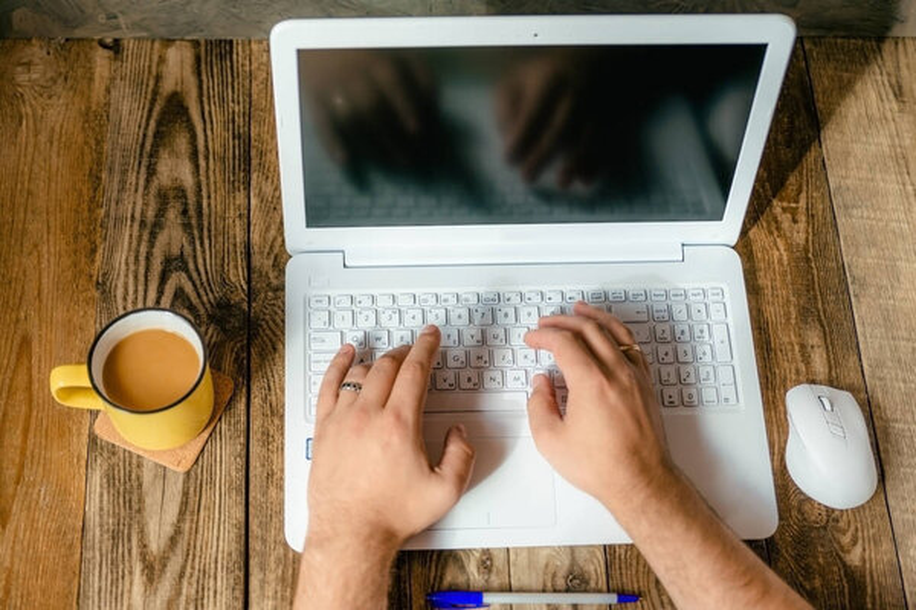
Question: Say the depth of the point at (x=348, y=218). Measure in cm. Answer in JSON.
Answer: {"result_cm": 114.1}

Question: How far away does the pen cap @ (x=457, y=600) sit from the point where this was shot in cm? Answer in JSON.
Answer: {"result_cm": 110.1}

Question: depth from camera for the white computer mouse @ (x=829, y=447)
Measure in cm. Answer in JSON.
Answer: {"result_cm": 109.4}

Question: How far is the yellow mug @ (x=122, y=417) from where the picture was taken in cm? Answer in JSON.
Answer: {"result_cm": 106.6}

